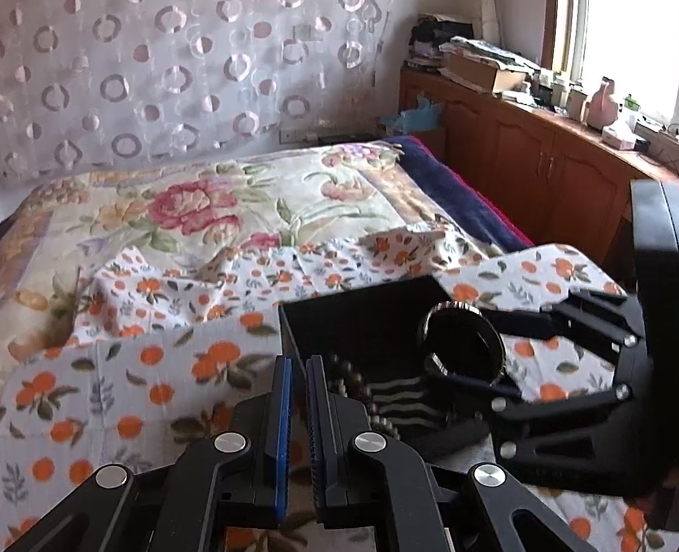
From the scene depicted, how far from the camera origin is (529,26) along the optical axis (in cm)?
152.5

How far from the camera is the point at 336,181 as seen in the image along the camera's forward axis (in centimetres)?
116.9

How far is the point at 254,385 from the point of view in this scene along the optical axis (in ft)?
0.918

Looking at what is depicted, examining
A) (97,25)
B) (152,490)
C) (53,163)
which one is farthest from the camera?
(53,163)

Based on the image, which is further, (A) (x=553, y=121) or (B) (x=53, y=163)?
(B) (x=53, y=163)

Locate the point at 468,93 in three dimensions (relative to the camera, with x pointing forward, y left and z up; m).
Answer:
(1.635, -0.644, 0.875)

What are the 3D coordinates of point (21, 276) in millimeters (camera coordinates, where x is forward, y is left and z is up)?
(643, 711, -3)

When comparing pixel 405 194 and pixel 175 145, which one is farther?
pixel 175 145

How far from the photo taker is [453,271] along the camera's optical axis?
40.3 cm

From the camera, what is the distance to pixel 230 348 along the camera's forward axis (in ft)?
1.004

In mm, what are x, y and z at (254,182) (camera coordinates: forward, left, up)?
(1141, 259, 289)

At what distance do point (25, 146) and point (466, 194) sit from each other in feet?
6.798

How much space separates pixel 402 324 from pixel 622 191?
124.6 cm

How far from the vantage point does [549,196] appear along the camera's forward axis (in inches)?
54.42

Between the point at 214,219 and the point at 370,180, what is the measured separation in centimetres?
51.3

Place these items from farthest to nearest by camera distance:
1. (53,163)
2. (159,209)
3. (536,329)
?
(53,163) → (159,209) → (536,329)

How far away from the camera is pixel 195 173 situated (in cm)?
118.4

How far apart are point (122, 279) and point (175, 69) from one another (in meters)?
1.442

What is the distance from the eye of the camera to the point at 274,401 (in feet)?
0.305

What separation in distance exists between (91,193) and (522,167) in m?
1.665

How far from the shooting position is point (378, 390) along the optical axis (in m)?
0.269

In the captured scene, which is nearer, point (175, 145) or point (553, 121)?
point (553, 121)

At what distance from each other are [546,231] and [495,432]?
5.063 ft
